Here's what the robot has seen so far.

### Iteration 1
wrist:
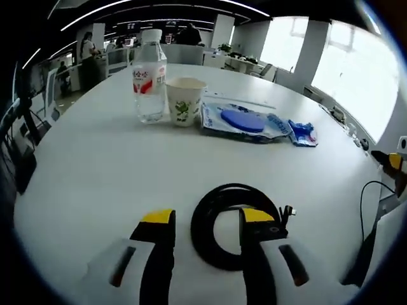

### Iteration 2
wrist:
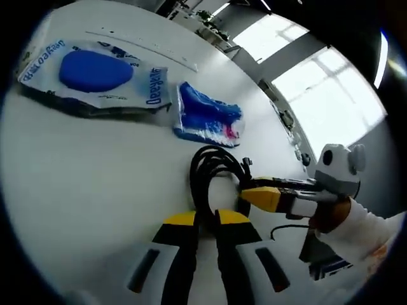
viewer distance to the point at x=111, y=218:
2.9 in
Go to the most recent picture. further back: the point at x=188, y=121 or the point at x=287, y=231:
the point at x=287, y=231
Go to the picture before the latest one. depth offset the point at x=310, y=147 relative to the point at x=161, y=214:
7.7 in
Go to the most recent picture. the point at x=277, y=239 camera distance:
8.3 in
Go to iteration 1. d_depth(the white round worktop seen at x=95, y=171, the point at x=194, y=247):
1.3 in
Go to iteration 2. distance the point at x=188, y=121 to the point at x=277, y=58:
122.7 in
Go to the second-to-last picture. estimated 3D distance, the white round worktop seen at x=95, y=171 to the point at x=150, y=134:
4.5 in
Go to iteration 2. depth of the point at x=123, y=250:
2.5 in
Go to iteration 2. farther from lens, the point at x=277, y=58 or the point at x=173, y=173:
the point at x=277, y=58
